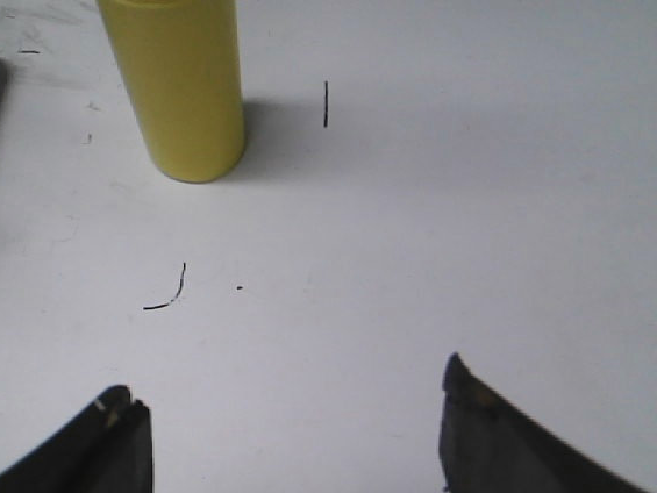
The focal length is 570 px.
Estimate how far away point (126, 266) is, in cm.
34.3
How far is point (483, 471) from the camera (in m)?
0.095
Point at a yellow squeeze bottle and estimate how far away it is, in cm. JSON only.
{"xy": [175, 47], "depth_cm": 26.0}
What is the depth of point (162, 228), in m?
0.353
